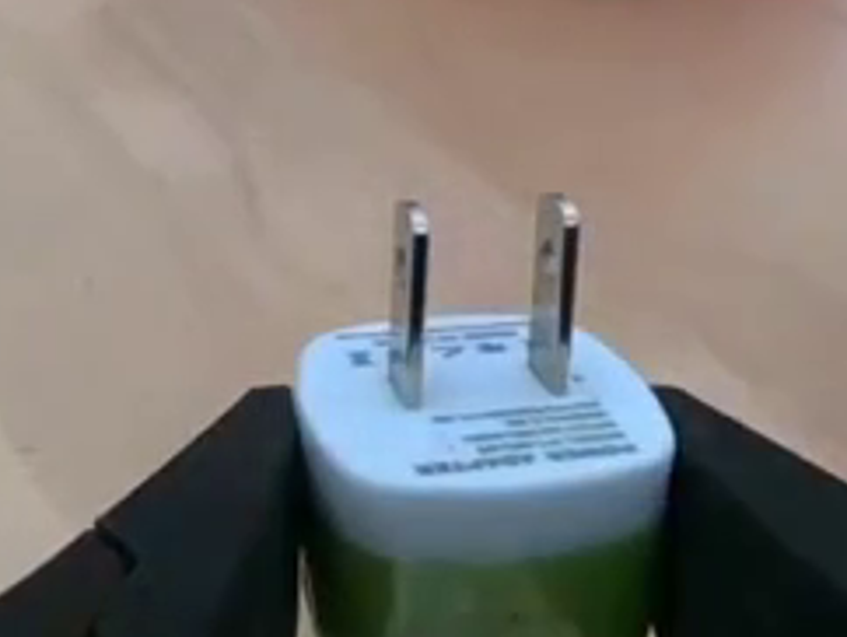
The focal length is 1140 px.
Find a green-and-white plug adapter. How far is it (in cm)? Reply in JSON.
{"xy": [484, 428], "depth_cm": 9.0}
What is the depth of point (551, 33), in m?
0.241
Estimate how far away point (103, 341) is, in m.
0.181
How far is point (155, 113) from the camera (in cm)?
22.4
